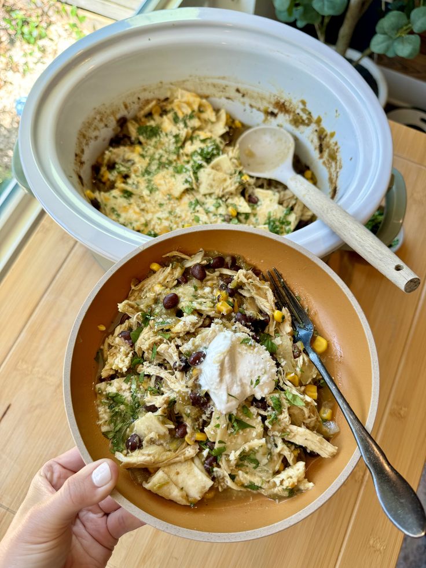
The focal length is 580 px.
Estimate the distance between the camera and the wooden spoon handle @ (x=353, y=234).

0.439 m

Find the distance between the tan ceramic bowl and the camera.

0.402 m

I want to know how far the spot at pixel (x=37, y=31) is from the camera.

0.583 m

